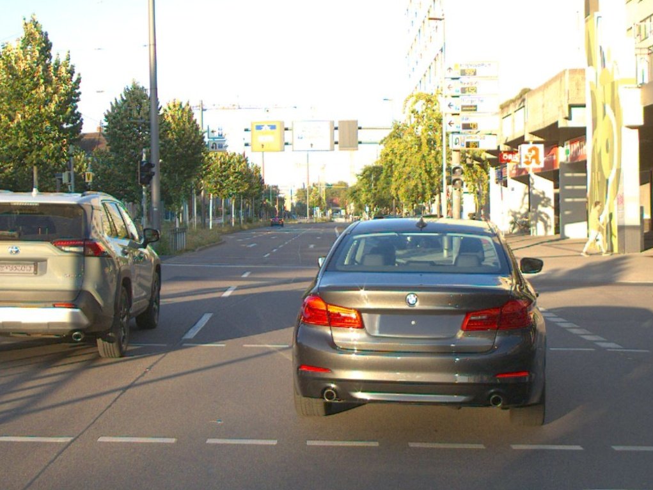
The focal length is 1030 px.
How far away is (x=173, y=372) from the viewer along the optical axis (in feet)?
32.1

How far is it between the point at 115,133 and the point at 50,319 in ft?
117

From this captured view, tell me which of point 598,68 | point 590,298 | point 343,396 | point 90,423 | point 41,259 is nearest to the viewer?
point 343,396

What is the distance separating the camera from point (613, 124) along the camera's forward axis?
35.5 m

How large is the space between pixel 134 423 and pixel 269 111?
61.4 m

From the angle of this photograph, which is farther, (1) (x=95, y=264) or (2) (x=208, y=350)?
(2) (x=208, y=350)

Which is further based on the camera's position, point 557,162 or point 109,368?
point 557,162

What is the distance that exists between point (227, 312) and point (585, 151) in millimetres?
31732

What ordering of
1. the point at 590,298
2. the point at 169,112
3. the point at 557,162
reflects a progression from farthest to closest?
the point at 169,112
the point at 557,162
the point at 590,298

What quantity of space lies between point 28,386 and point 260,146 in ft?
195

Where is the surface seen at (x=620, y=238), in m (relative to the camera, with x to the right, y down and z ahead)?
(9.91, -0.22, 34.98)

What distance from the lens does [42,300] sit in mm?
9664

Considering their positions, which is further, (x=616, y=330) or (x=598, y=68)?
(x=598, y=68)

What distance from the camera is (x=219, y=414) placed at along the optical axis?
7.85 metres

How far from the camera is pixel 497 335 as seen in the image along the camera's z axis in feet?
22.0

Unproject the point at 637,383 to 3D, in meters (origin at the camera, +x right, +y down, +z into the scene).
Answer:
(2.87, 1.21, 9.60)

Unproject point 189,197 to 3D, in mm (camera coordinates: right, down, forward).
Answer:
(-8651, -2820, 65150)

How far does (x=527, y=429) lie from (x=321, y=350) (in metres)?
1.45

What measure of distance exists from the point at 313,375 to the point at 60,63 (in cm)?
2278

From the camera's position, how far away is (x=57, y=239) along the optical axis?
382 inches

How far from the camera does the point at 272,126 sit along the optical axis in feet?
223

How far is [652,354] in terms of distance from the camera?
11474 millimetres

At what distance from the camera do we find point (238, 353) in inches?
440
